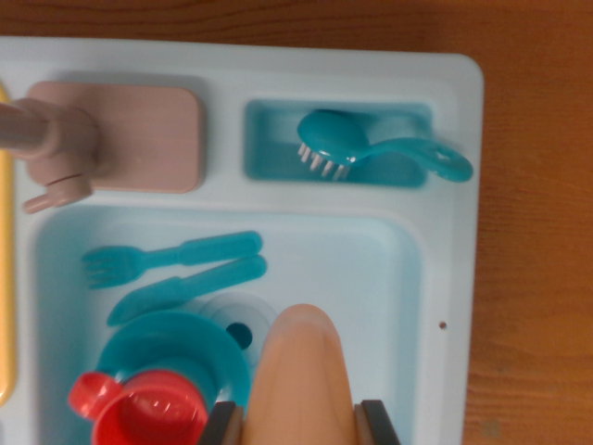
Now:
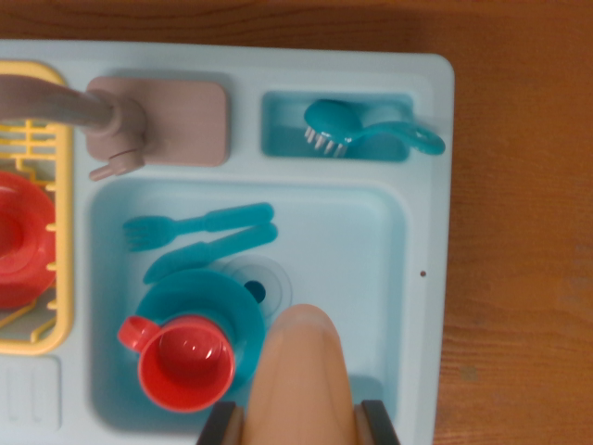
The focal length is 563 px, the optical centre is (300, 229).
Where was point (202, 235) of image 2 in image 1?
[177, 268]
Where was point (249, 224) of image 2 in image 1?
[233, 256]
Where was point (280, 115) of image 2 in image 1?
[269, 128]
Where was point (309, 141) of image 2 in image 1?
[303, 160]
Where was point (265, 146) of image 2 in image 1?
[249, 167]
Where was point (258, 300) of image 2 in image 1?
[242, 347]
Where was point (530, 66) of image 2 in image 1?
[566, 69]
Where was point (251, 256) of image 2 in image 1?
[235, 293]
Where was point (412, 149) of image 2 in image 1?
[431, 173]
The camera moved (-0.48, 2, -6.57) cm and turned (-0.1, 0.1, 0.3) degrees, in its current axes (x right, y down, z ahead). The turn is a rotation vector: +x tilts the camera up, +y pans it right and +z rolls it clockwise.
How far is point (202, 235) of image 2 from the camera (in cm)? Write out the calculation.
Same point in image 1: (177, 268)
Lens distortion: small
Without the rotation = (177, 268) rotated by (0.1, -0.1, -0.3) degrees = (176, 268)
Parallax in y = 268 − 235 = 33 px
Pixels from centre = 268 − 229 = 39 px
Depth = (focal length × move down − pixels from centre × move ahead) / parallax = (563 × 2 − 39 × (-6.57)) / 33 = (1126 − (-256.23)) / 33 = 1382.23 / 33 = 41.9 cm
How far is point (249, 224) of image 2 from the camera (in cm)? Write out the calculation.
Same point in image 1: (233, 256)
Lens distortion: small
Without the rotation = (233, 256) rotated by (0.1, -0.1, -0.3) degrees = (232, 255)
Parallax in y = 255 − 224 = 31 px
Pixels from centre = 255 − 229 = 26 px
Depth = (focal length × move down − pixels from centre × move ahead) / parallax = (563 × 2 − 26 × (-6.57)) / 31 = (1126 − (-170.82)) / 31 = 1296.82 / 31 = 41.8 cm
